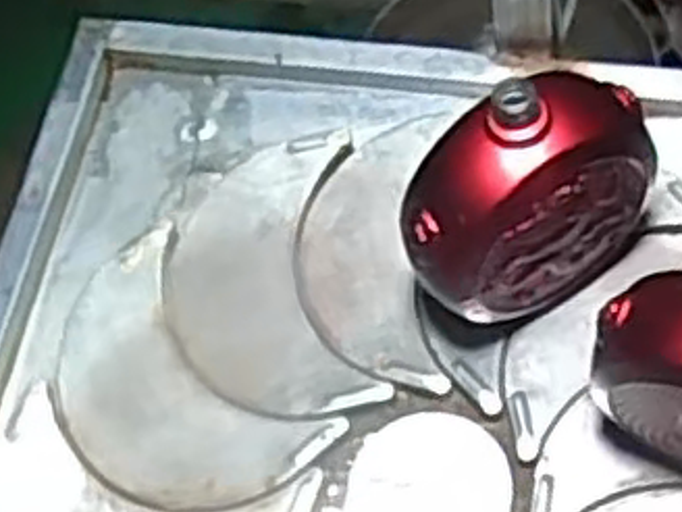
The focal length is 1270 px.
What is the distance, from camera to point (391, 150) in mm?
776

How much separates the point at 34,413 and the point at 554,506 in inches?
11.58

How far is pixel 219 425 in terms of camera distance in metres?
0.715

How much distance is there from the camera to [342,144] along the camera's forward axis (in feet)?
2.558

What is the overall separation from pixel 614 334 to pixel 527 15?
248mm

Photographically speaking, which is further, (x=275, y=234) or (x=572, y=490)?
(x=275, y=234)

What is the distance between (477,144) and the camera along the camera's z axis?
0.613 meters

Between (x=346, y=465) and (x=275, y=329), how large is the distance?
9.1 cm

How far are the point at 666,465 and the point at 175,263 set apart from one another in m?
0.309

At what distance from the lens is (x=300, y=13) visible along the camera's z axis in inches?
69.34

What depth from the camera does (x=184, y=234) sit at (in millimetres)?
775

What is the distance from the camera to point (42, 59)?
1688 mm

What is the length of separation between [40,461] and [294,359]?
0.147m

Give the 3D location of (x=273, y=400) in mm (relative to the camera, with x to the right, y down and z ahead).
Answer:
(-36, 81, 717)

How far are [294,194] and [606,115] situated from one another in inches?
8.62

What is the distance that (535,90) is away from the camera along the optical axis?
1.998 ft

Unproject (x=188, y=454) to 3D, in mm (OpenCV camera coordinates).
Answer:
(-82, 109, 711)

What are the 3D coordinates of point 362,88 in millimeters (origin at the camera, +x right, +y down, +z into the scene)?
(15, -104, 803)

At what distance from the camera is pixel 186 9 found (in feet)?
5.899
